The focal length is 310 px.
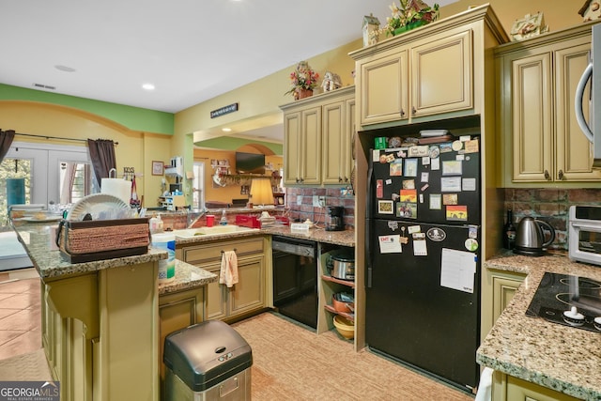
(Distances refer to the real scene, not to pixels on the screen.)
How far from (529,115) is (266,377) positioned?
100 inches

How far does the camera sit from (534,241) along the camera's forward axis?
6.57 ft

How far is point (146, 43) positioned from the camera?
130 inches

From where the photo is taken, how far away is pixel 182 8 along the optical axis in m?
2.69

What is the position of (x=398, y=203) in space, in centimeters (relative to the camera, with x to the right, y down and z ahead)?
(74, 2, 229)

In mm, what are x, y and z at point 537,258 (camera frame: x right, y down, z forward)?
(1507, 370, 1943)

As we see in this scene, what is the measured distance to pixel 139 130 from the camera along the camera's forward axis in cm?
573

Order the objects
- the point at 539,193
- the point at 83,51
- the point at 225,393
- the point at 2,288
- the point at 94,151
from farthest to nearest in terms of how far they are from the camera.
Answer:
the point at 94,151 > the point at 2,288 > the point at 83,51 > the point at 539,193 > the point at 225,393

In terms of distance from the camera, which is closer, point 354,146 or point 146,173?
point 354,146

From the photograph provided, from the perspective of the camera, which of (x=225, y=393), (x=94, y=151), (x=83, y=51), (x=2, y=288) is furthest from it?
(x=94, y=151)

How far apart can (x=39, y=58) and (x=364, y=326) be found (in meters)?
4.73

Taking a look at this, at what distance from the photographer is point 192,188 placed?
235 inches

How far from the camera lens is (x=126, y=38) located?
126 inches

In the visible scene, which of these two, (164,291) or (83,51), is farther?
(83,51)

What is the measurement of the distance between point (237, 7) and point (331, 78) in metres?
1.07

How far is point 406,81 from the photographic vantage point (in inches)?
88.0

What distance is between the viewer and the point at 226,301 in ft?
9.96

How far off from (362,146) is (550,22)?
60.3 inches

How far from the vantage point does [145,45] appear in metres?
3.35

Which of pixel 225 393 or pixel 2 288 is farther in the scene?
pixel 2 288

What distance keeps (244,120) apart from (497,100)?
3342 mm

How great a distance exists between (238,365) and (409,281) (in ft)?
4.49

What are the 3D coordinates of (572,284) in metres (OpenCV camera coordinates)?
(1.26, 0.39, 1.42)
